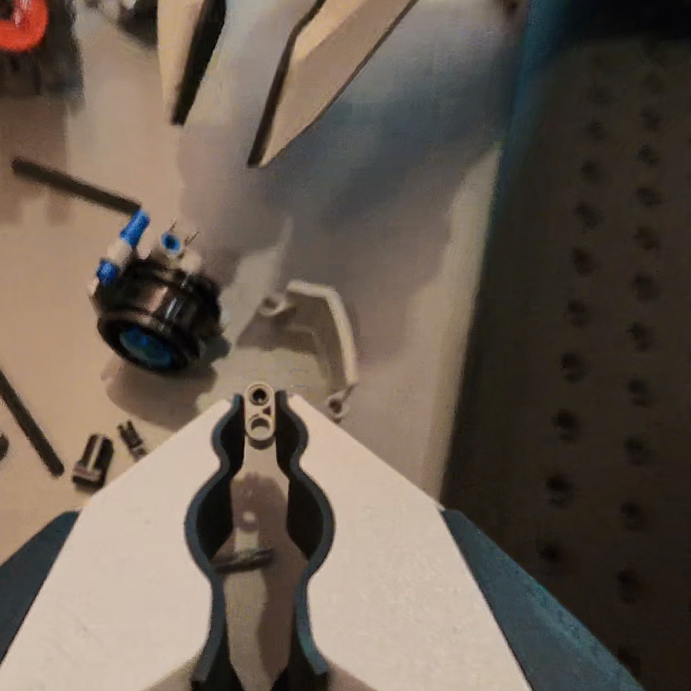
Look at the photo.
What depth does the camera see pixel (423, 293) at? 0.226m, roughly.
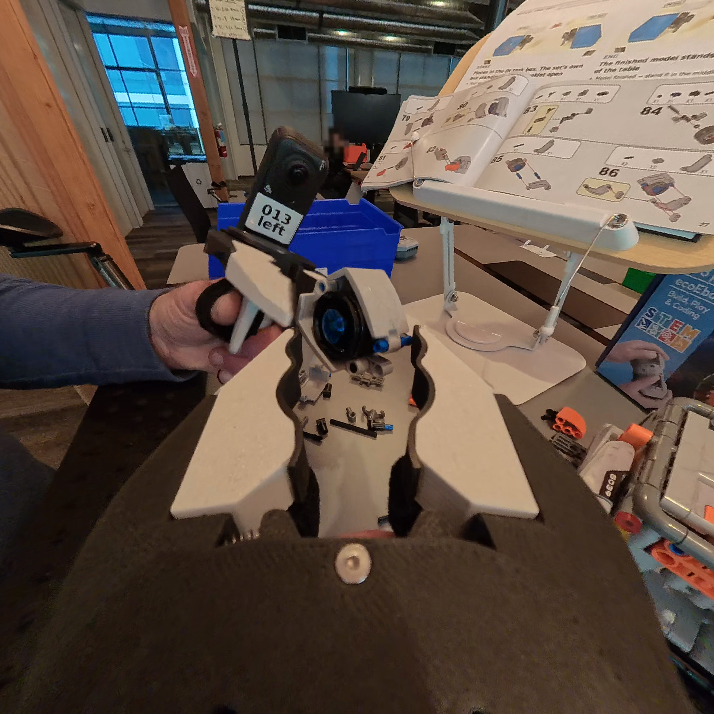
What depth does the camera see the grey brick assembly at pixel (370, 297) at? 0.127m, roughly.
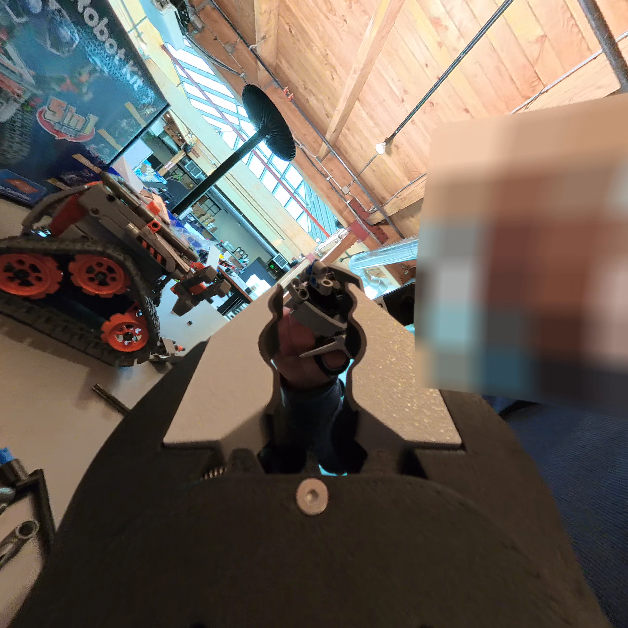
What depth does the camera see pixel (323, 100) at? 3.415m, roughly.
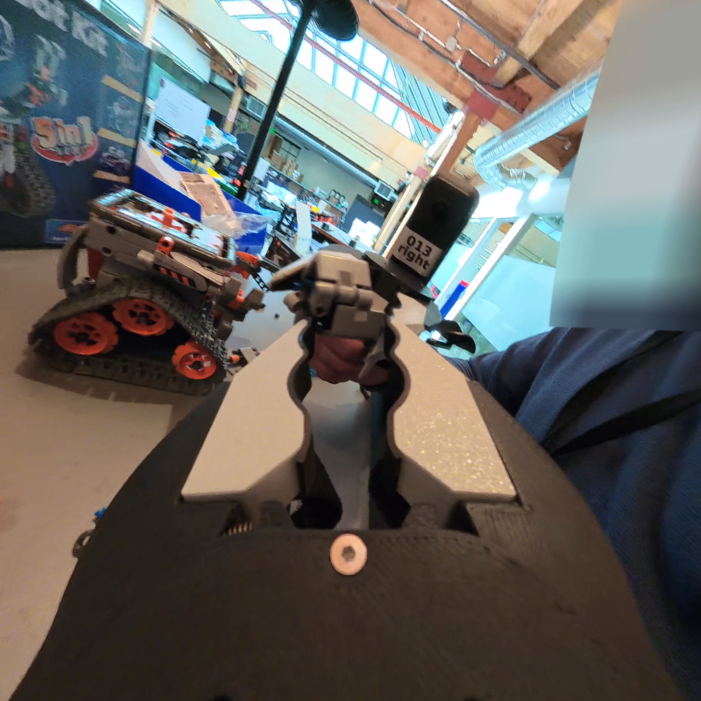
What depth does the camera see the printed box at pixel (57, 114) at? 0.269m, roughly.
